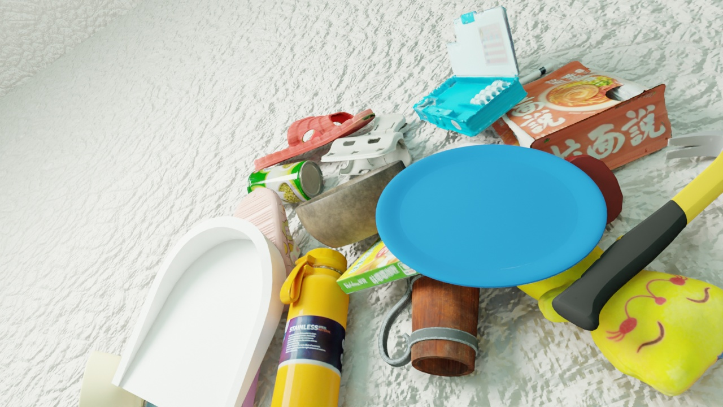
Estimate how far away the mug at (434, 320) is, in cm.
58.0
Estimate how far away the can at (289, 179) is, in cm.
88.3
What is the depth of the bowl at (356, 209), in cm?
71.3
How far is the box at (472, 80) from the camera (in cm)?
74.6
